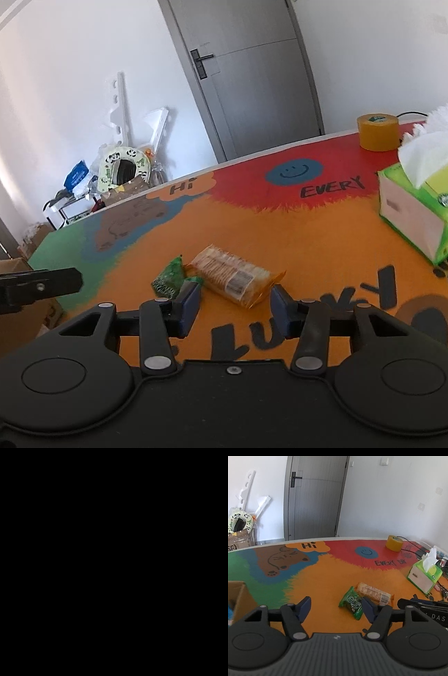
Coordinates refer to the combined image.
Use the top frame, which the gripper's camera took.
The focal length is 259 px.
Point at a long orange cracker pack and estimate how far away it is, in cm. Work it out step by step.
Location: (234, 277)
Opposite edges: (225, 297), (240, 257)
Apparent size = sqrt((240 - 225)^2 + (297 - 257)^2) = 43 px
Physical size: about 4.0 cm
Distance from the camera = focal length * physical size / apparent size = 259 * 4.0 / 43 = 24.1 cm
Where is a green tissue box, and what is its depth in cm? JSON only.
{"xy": [434, 210], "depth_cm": 16.2}
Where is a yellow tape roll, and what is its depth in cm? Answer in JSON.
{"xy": [378, 133], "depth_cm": 36.1}
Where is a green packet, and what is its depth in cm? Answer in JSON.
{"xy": [168, 279], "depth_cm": 23.7}
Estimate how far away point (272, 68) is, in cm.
154.8
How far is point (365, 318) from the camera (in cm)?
7.7
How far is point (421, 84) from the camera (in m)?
0.57
